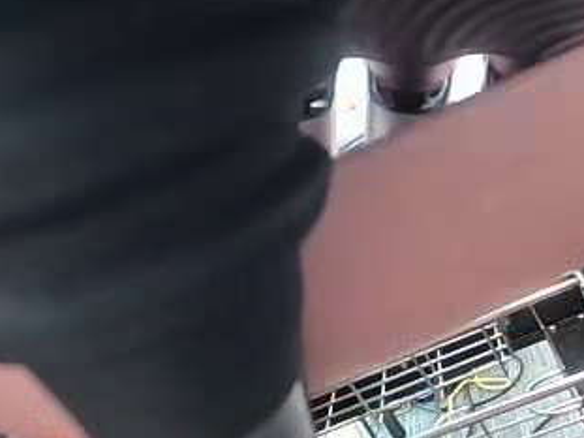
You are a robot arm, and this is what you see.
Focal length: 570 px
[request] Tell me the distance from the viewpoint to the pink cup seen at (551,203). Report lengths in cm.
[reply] 8.3 centimeters
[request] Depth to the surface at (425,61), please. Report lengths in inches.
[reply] 3.4 inches
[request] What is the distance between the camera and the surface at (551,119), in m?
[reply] 0.079 meters
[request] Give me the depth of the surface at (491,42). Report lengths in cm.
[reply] 8.2 centimeters
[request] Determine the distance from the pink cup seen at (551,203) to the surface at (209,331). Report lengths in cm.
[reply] 5.4 centimeters
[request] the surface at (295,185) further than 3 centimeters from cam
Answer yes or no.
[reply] yes
